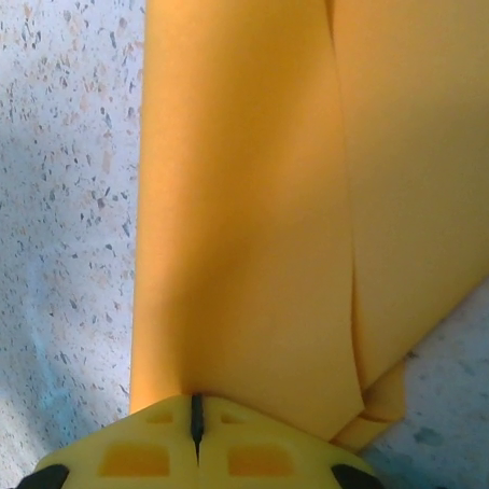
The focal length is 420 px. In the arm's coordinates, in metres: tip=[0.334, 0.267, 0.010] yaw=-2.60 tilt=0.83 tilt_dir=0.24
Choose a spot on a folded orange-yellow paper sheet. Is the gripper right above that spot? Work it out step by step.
Folded orange-yellow paper sheet: at (246, 215)
Going straight down, the gripper lands at: (209, 413)
Gap right in the image ≈ 0.013 m
Gap up in the image ≈ 0.046 m
Image right, in the arm's axes = (cos(yaw), sin(yaw)) = (cos(-2.60), sin(-2.60)) = (-0.857, -0.516)
Image up, in the arm's axes = (-sin(yaw), cos(yaw)) = (0.516, -0.857)
Move = gap right × image right + gap up × image up = 0.013 × (-0.857, -0.516) + 0.046 × (0.516, -0.857) = (0.013, -0.046) m
Goal = tip + move = (0.334, 0.267) + (0.013, -0.046) = (0.347, 0.221) m
Distance to move = √(0.013² + (-0.046)²) = 0.048 m
Lined up (within 0.02 m)? 0.048 ≥ 0.02, so no
